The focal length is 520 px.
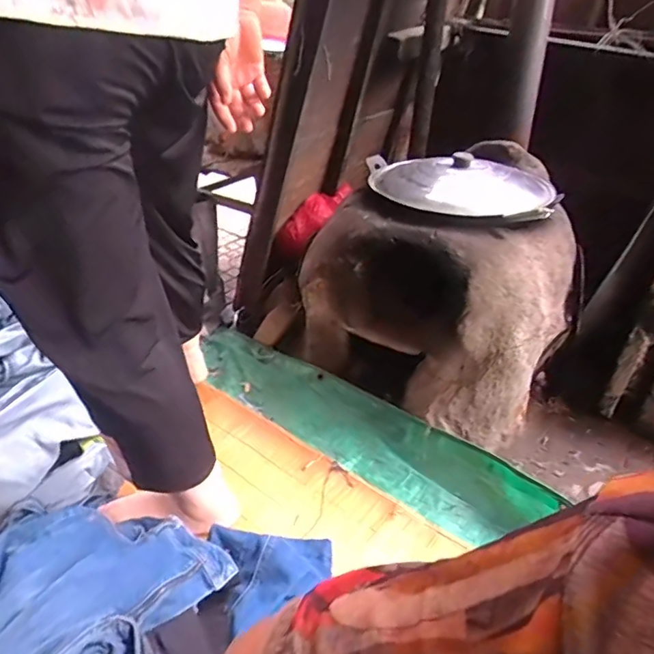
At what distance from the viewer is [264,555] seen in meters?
0.754

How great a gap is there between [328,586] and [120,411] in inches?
18.22

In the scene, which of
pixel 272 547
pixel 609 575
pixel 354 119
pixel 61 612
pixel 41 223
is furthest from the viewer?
pixel 354 119

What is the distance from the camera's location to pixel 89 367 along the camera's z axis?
0.616m

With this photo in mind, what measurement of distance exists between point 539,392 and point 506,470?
0.381 metres

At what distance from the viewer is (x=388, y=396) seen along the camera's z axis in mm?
1179

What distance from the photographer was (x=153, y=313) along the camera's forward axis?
0.653 metres

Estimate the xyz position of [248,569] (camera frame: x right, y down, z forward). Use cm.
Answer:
(-11.2, 34.8, 74.3)

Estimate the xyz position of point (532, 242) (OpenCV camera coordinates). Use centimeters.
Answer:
(39.0, -16.0, 98.3)

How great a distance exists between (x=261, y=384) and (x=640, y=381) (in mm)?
854

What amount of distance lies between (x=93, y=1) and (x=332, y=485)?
817 millimetres

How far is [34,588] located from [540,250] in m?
0.954

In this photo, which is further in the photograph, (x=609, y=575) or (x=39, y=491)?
(x=39, y=491)

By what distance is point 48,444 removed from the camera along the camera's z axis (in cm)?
86.1

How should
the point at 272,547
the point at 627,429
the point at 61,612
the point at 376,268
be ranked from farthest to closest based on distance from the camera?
1. the point at 627,429
2. the point at 376,268
3. the point at 272,547
4. the point at 61,612

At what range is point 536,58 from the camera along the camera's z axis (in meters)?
1.183

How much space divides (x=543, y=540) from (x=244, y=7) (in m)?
0.691

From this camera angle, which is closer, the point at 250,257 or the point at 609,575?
the point at 609,575

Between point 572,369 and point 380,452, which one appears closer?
point 380,452

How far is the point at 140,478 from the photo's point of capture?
782 millimetres

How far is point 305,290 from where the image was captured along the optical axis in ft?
3.629

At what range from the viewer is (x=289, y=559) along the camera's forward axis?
76.2 cm

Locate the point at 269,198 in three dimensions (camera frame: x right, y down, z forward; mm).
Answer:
(-134, -298, 1207)
